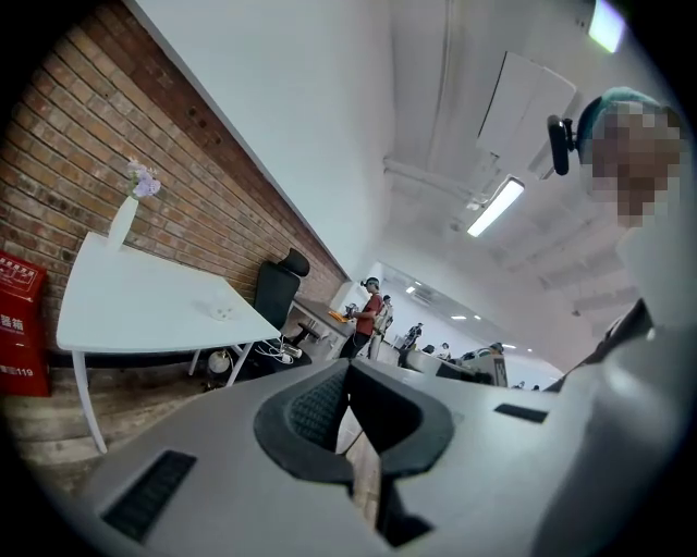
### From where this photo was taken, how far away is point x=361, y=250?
Roughly 296.5 cm.

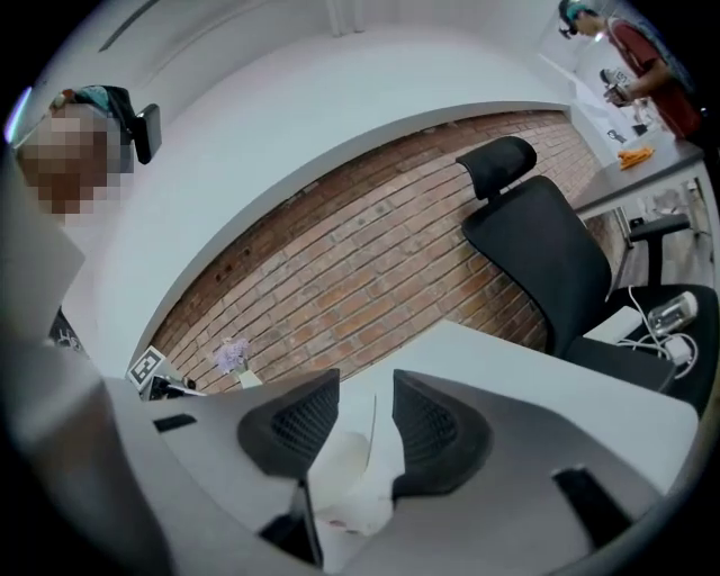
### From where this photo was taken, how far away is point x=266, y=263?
Roughly 62.9 cm.

